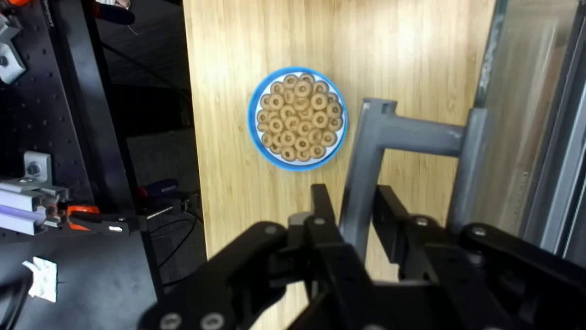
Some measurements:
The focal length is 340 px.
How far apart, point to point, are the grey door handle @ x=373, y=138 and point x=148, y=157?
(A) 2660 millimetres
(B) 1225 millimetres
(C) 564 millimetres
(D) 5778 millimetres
B
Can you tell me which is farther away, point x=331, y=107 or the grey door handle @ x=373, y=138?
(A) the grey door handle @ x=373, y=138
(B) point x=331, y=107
B
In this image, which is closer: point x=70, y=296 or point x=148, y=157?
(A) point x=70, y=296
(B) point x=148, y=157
A
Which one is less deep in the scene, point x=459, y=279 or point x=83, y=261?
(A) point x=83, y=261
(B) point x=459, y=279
B
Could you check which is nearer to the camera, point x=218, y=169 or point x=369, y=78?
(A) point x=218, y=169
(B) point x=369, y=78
B
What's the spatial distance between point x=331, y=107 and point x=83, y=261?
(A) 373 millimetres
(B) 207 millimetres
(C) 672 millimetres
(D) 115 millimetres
A
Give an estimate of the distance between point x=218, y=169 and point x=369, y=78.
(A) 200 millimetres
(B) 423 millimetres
A
